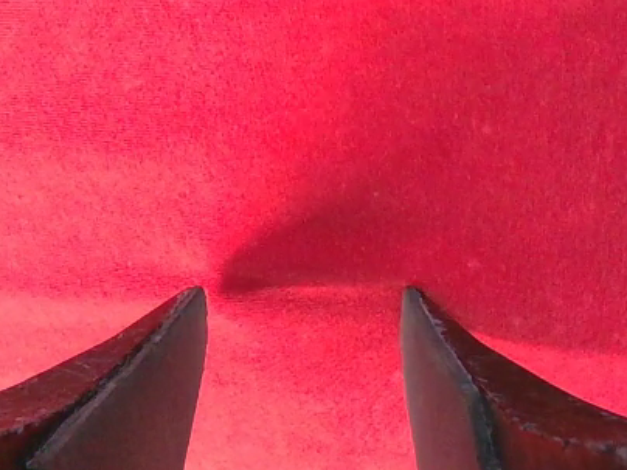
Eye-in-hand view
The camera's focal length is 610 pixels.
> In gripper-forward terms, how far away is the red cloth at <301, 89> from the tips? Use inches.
0.8
